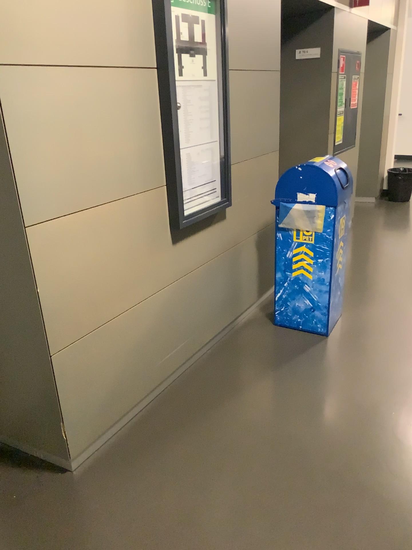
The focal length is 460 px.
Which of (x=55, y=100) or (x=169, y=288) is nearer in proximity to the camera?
(x=55, y=100)

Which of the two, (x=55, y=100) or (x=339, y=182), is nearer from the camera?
(x=55, y=100)

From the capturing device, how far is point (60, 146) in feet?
5.33

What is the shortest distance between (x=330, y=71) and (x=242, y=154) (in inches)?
69.0

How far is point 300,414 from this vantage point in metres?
2.22

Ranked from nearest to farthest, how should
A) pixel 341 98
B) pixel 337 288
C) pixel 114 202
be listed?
pixel 114 202, pixel 337 288, pixel 341 98

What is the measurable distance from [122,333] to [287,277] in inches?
48.6

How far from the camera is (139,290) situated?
7.10 feet

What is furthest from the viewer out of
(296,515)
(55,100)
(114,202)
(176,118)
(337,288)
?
(337,288)

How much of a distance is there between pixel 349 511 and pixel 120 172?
1.60 metres

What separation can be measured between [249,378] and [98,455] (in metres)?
0.91

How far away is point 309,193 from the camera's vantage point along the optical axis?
8.71ft

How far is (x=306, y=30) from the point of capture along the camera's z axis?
3.86m

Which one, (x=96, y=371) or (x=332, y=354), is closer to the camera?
(x=96, y=371)

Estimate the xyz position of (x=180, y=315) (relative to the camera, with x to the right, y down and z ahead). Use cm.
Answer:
(-14, 26, 251)

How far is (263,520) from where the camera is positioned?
1.69 meters

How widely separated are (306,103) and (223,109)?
180 cm

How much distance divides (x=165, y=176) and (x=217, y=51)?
0.77 meters

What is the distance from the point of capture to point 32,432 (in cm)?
198

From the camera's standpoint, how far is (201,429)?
7.07ft

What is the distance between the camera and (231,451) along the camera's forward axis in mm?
2016

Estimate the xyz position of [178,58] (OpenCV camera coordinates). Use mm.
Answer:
(-125, -977, 2115)

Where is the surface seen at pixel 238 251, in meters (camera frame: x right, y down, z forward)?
(0.21, -0.11, 2.95)
